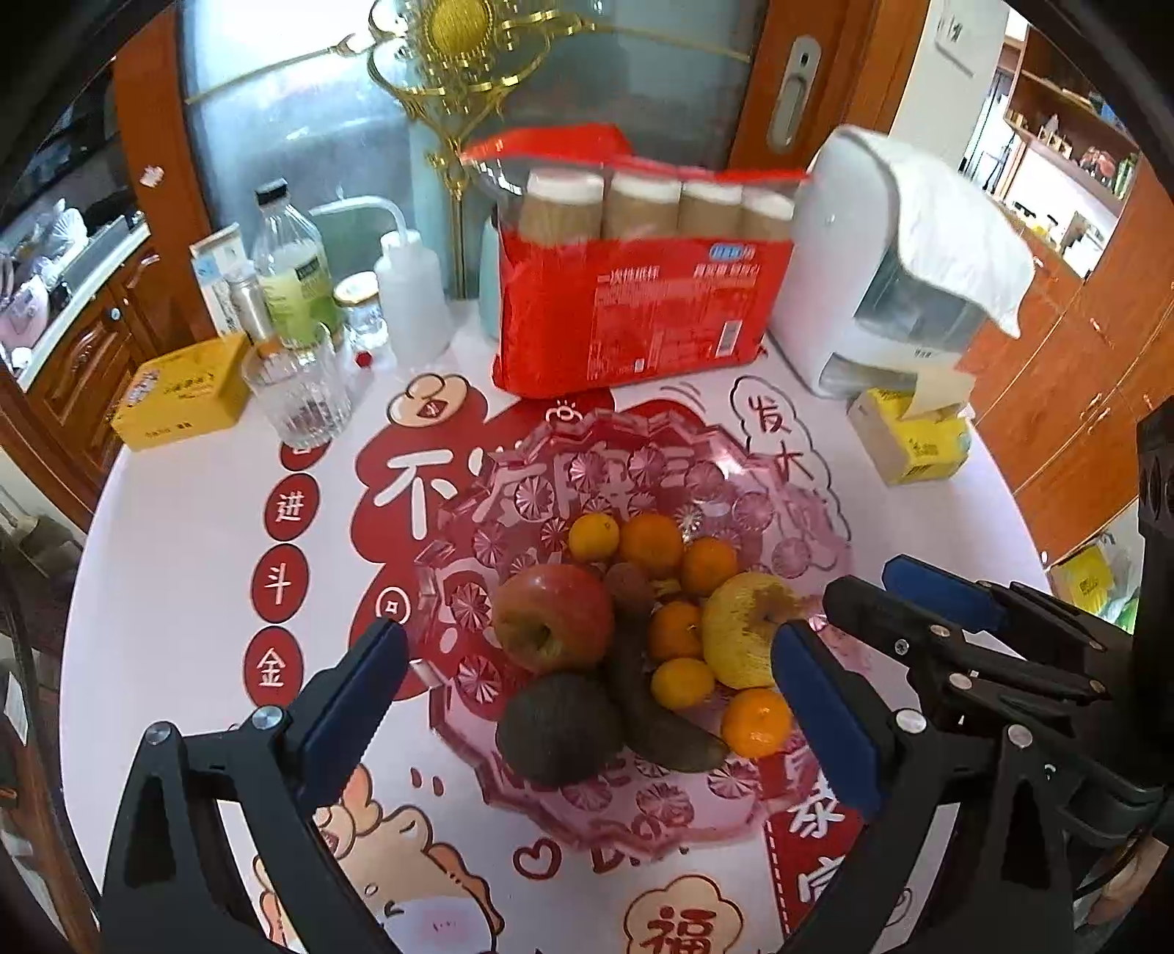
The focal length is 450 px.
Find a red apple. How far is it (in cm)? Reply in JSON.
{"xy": [552, 614], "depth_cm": 21.8}
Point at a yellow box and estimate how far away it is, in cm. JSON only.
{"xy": [205, 369], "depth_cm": 32.4}
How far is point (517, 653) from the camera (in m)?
0.220
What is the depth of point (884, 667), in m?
0.290
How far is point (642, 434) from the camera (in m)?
0.305
